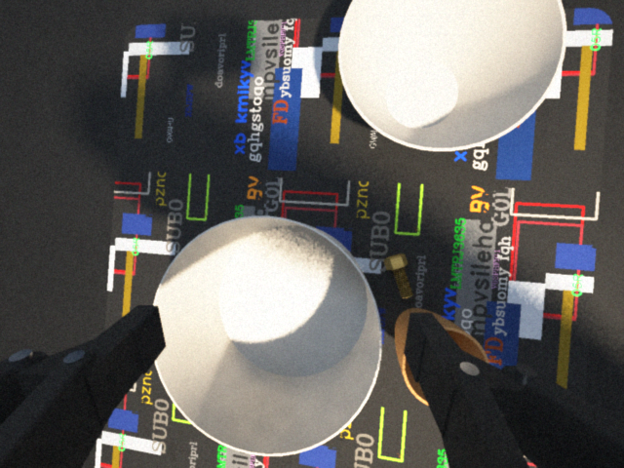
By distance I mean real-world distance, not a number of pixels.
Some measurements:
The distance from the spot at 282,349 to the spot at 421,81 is 26.0 centimetres.
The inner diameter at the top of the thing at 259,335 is 13.8 centimetres.
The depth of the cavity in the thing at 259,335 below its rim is 8.4 centimetres.
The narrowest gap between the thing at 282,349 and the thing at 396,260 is 2.0 centimetres.
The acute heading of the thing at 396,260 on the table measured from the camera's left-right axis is 72°.
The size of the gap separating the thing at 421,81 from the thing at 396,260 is 8.4 centimetres.
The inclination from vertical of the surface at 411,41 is 35°.
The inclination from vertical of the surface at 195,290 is 1°.
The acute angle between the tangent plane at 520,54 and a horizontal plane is 60°.
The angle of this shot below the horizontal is 82°.
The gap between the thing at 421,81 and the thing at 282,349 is 7.3 centimetres.
